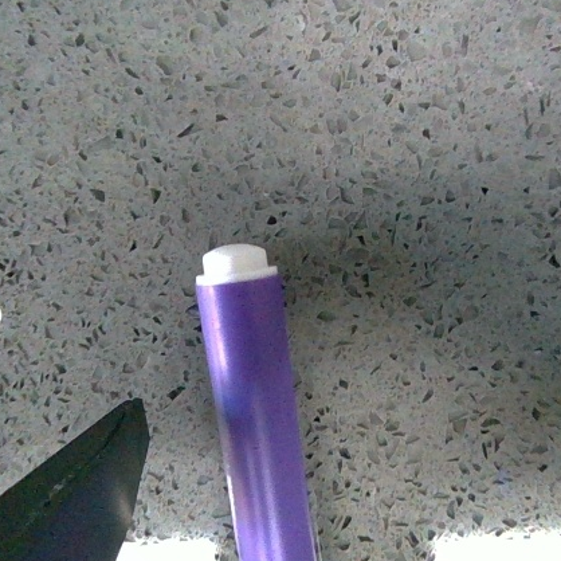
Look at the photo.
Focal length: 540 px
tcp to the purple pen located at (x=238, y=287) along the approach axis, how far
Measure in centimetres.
0.6 centimeters
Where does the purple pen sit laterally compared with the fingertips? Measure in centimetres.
2.1 centimeters to the left
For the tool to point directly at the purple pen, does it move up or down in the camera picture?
up
